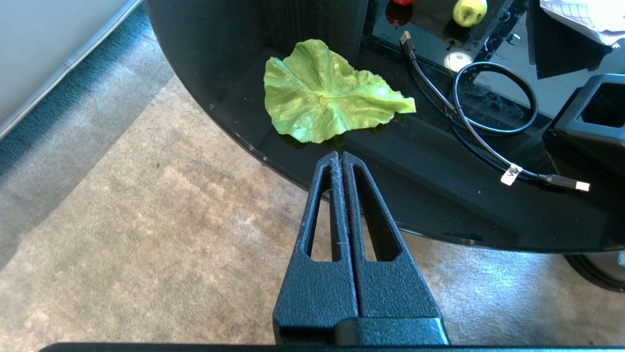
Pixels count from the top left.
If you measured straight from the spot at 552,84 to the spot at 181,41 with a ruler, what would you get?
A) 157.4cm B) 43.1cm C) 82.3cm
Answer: B)
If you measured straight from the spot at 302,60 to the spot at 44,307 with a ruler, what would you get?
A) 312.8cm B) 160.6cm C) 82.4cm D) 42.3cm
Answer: C)
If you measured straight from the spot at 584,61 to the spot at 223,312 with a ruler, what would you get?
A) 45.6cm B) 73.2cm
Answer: B)
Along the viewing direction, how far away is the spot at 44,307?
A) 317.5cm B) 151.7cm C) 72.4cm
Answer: C)
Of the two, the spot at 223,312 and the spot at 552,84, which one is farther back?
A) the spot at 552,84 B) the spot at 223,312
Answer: B)
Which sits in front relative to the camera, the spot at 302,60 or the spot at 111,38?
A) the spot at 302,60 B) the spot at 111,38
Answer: A)
